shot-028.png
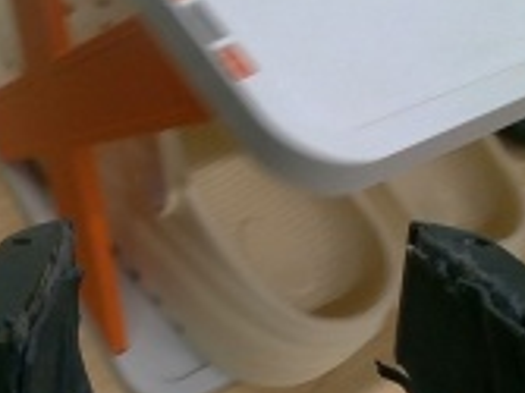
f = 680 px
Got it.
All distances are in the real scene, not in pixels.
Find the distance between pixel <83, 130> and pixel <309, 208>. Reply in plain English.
About 11.4 centimeters.
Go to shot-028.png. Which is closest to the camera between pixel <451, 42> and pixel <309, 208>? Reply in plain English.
Pretty sure it's pixel <451, 42>.
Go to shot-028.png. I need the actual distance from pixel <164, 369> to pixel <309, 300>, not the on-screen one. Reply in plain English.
~6.7 centimeters
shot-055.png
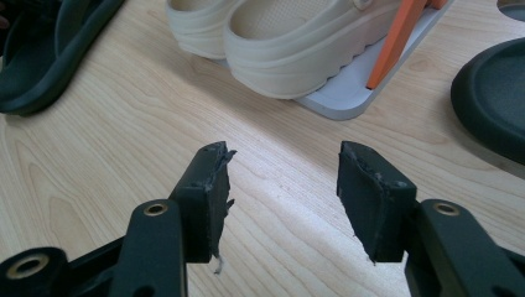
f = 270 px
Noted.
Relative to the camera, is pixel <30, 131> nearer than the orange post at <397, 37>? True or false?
False.
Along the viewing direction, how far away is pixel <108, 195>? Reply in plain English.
22.4 centimeters from the camera.
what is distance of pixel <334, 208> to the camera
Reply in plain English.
About 17.7 centimeters from the camera.
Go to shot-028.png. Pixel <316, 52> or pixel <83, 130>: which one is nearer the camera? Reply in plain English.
Pixel <316, 52>, I think.
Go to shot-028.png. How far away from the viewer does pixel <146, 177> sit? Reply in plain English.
26.2 centimeters or so.
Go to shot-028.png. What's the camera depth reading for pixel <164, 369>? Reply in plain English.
Somewhere near 27.8 centimeters.
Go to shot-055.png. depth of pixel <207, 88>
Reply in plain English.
Pixel <207, 88> sits about 26.4 centimeters away.
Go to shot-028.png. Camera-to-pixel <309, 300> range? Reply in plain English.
It's 28.4 centimeters away.
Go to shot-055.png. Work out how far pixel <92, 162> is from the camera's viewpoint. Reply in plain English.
Looks like 24.8 centimeters.
